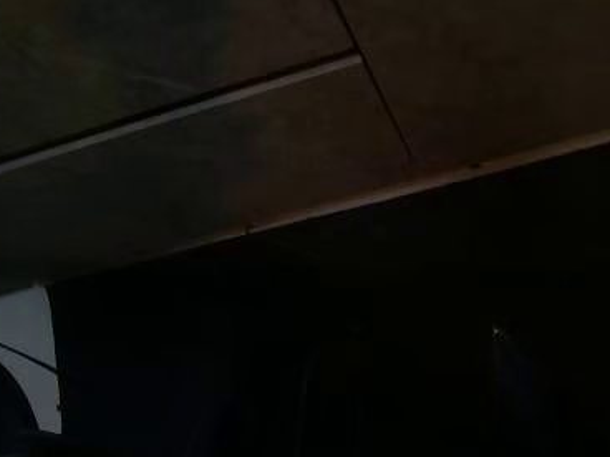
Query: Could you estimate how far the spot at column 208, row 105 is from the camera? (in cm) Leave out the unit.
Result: 41.1
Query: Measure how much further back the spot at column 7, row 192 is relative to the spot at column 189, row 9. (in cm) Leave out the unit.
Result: 15.7
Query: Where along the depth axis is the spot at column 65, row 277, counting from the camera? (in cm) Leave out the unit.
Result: 70.7
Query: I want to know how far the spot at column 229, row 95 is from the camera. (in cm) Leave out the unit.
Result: 40.2
